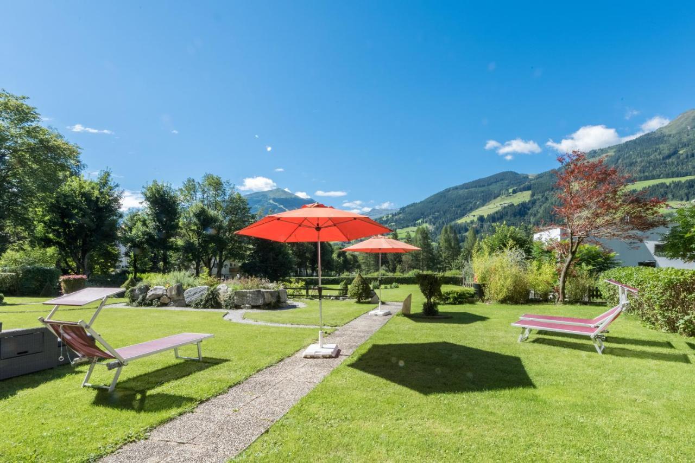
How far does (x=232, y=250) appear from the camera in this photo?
31.6m

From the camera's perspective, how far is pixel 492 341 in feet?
21.4

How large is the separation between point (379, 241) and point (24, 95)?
27.8 metres

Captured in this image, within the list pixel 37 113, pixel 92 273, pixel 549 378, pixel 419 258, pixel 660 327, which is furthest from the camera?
pixel 419 258

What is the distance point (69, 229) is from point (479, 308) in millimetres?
28149

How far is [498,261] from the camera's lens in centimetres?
1352

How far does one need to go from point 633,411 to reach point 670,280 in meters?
5.78

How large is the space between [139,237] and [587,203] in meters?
29.5

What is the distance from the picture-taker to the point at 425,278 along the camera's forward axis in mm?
10062

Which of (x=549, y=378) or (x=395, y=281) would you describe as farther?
(x=395, y=281)

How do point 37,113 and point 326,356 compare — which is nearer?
point 326,356

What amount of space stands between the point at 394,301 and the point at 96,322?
438 inches

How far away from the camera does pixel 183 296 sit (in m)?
13.1

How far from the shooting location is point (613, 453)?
8.48 ft

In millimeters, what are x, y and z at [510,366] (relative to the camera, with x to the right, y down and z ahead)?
(2560, 2132, 4871)

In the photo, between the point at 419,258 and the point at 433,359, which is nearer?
the point at 433,359

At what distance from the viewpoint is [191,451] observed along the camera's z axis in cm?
255

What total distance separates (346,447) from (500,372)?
118 inches

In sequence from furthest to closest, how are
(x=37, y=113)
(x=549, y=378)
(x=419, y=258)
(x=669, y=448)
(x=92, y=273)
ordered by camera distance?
1. (x=419, y=258)
2. (x=92, y=273)
3. (x=37, y=113)
4. (x=549, y=378)
5. (x=669, y=448)

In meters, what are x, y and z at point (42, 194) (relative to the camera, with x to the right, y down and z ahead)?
(-21.05, -2.56, 21.33)

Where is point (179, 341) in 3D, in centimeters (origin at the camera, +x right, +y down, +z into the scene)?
(-267, 175, 492)

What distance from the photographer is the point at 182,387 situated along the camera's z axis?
4004 millimetres

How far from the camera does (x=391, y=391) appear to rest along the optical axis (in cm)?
385
